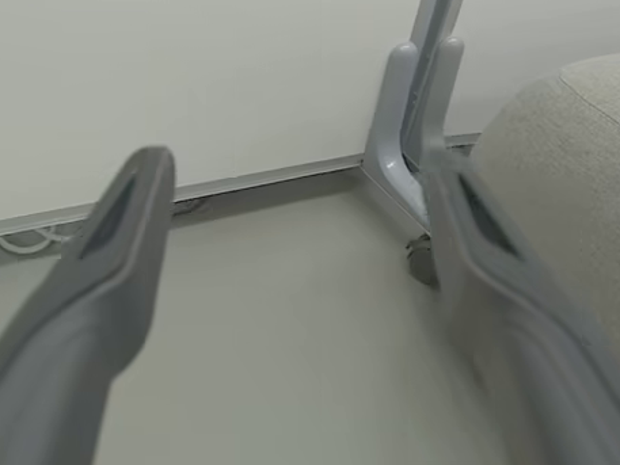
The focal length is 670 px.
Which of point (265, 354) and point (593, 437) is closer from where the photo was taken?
point (593, 437)

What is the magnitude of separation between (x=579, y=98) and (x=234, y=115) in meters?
0.359

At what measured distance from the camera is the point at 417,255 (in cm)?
80.2

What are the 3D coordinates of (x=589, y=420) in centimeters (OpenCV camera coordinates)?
(2.5, 1.7, 6.2)

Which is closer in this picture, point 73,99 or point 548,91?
point 548,91

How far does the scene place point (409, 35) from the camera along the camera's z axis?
769 mm

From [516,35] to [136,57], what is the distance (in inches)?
20.49

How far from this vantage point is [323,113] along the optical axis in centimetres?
78.3

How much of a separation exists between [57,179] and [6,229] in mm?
74

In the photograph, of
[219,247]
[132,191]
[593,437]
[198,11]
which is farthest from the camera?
[219,247]

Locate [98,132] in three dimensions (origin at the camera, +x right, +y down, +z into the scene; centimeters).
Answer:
(-21.0, -9.9, 65.1)

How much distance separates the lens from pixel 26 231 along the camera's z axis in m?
0.689

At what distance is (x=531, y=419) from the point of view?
0.215 ft

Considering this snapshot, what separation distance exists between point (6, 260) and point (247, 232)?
274 mm

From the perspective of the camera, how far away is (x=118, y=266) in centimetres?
8.1

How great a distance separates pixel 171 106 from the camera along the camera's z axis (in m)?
0.672

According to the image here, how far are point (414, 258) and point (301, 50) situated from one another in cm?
28.4

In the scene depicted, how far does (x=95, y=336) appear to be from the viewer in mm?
77

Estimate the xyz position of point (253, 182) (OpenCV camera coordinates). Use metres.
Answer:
(-0.069, -0.062, 0.804)

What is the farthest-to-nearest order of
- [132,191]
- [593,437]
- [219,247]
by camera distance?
[219,247] → [132,191] → [593,437]

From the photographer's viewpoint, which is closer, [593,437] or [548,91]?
[593,437]

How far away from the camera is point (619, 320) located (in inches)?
19.37

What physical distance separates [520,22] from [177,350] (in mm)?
593
